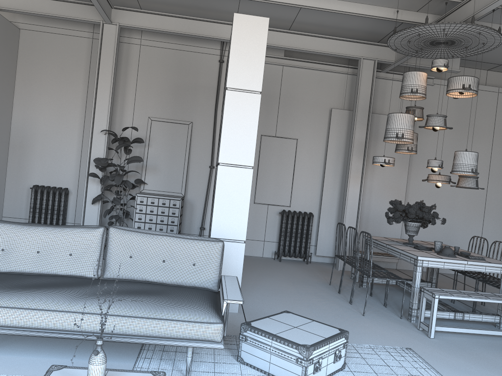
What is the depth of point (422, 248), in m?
5.75
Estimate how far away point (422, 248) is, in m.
5.75
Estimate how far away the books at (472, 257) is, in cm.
537.9
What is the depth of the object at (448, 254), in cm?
567.7
